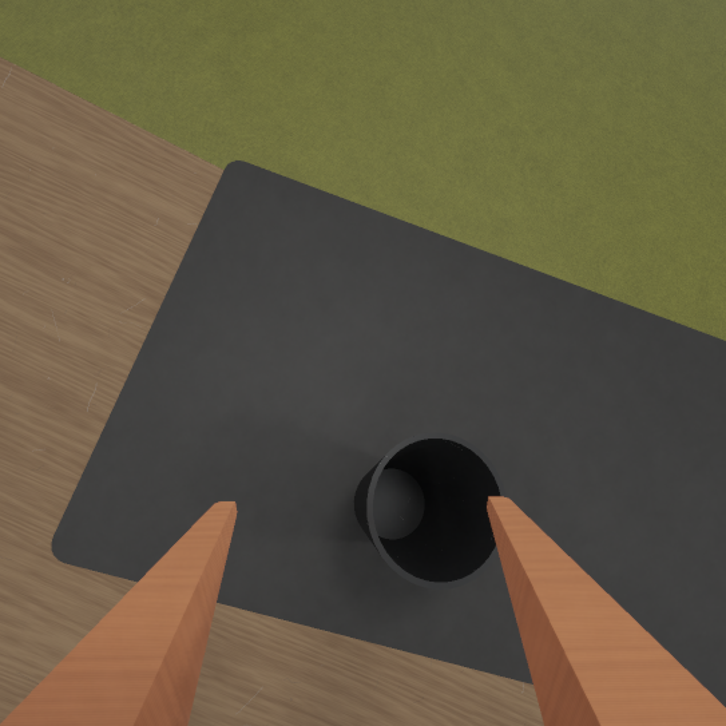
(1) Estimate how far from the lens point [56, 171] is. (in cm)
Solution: Somewhere near 32.5 centimetres.
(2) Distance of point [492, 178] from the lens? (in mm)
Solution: It's roughly 1213 millimetres from the lens.
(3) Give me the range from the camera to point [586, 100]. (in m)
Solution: That's 1.369 metres.
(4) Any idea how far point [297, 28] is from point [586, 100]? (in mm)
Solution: My estimate is 870 millimetres.
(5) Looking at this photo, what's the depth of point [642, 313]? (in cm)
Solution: Close to 39.8 centimetres.
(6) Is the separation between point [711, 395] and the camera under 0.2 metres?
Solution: no
